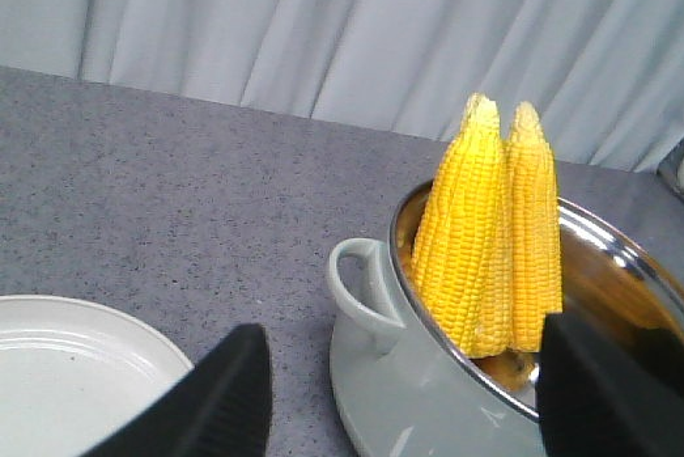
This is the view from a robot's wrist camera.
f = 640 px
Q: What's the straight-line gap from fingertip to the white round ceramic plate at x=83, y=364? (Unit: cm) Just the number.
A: 33.0
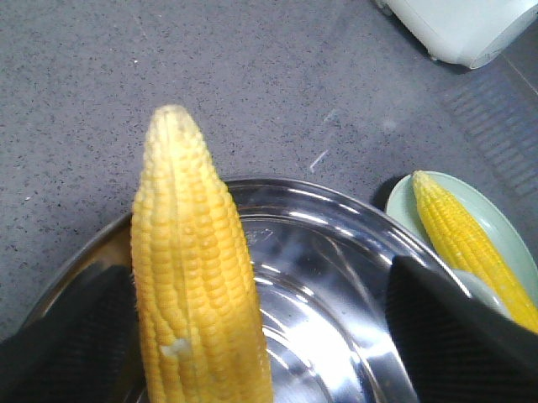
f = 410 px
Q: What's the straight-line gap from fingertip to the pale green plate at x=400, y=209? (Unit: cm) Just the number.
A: 34.6
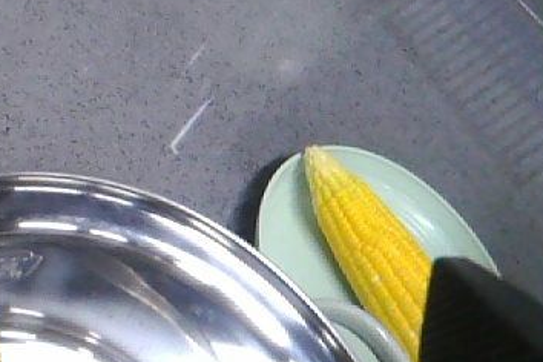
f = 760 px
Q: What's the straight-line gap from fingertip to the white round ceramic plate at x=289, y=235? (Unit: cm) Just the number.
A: 36.9
